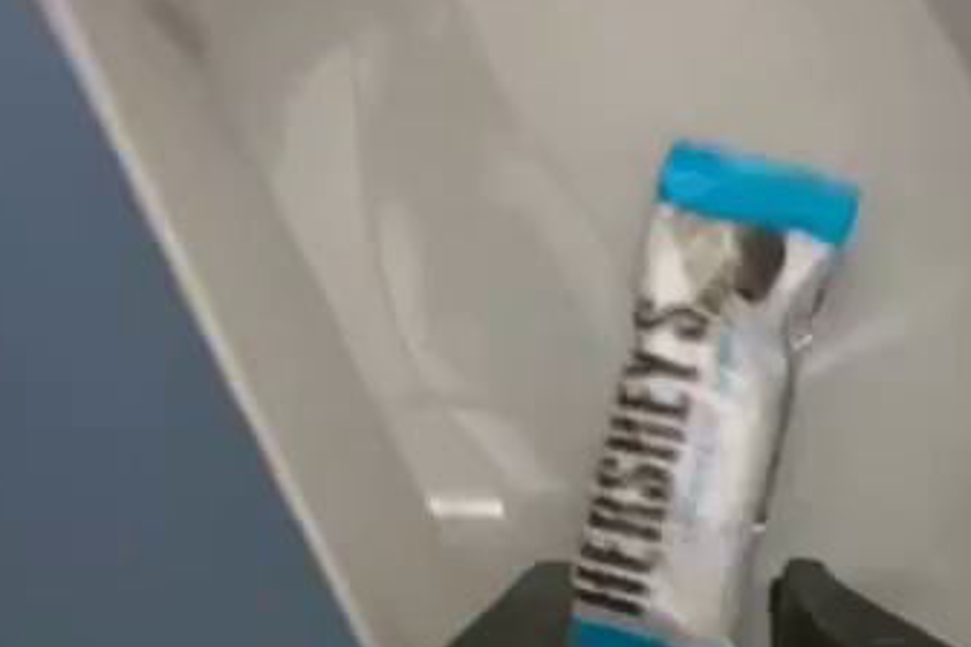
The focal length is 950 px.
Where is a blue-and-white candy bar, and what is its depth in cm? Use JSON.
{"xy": [700, 469], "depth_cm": 14.6}
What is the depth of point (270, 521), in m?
0.164
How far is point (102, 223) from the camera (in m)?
0.167
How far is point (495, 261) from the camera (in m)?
0.166
